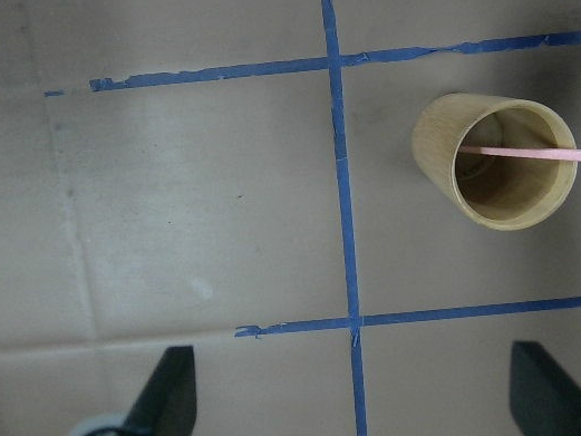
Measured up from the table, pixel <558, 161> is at 115mm.
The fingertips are 300mm off the table.
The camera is 445mm above the table.
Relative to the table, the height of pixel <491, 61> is 0mm.
